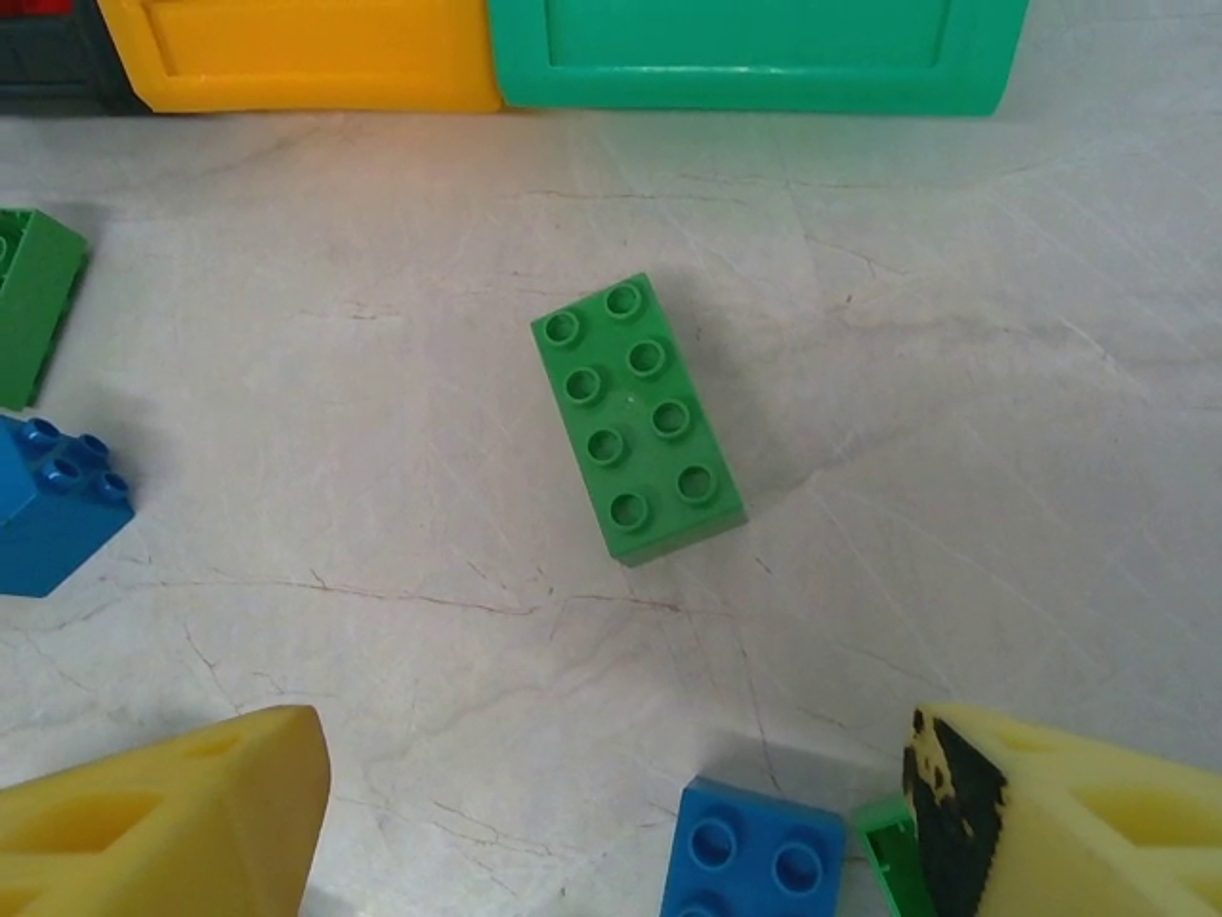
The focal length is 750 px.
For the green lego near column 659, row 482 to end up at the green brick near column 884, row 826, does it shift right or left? right
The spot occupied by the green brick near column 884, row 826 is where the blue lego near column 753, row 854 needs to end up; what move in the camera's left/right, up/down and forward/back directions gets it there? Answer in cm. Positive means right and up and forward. 2.4, 0.8, -0.5
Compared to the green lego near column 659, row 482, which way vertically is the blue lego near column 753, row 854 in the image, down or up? down
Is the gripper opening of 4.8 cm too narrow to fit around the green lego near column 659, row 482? no
